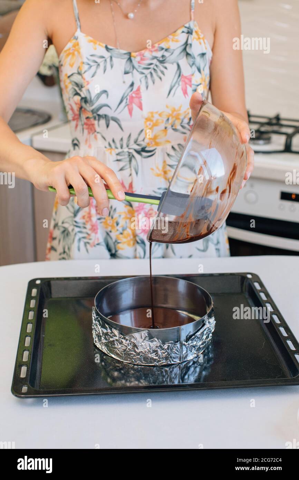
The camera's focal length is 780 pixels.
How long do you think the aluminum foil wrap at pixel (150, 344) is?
~0.6 feet
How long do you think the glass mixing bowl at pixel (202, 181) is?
~0.7 feet
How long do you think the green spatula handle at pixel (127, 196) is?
~0.6 feet
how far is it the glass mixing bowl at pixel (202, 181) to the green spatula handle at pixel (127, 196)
~0.4 feet
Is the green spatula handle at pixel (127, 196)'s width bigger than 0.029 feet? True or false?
True
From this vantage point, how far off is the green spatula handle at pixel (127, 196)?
~4.1 feet
